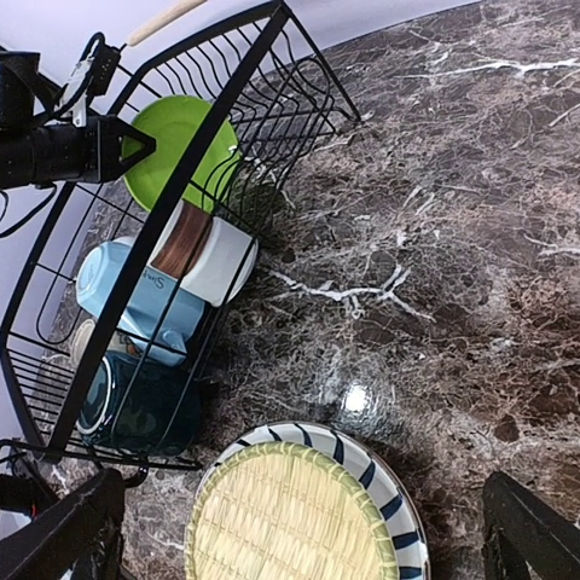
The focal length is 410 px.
Query: To line up the gripper with the light blue mug, which way, right or left, should the gripper be moved in the camera's view?
(1) left
(2) right
Result: (1)
Query: Measuring x from the photo's centre, increasing to the left, is the light blue mug's horizontal error negative or positive?
(1) negative
(2) positive
Result: (2)
